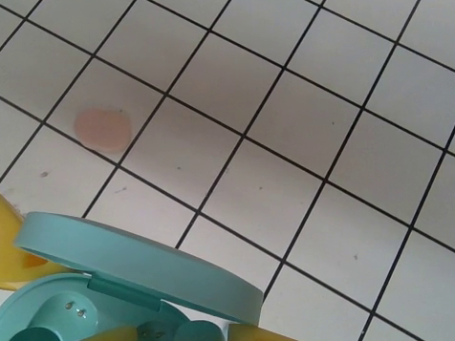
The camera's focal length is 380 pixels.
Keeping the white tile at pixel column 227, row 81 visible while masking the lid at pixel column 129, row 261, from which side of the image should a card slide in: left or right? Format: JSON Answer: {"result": "left"}
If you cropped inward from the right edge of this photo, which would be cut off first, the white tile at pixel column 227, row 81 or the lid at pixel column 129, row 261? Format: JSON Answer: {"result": "the white tile"}
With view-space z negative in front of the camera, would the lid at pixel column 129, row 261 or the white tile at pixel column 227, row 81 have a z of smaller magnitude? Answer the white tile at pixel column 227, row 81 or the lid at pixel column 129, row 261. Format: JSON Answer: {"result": "the lid"}
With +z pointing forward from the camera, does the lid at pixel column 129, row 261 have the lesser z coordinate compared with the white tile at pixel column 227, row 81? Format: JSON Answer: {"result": "yes"}
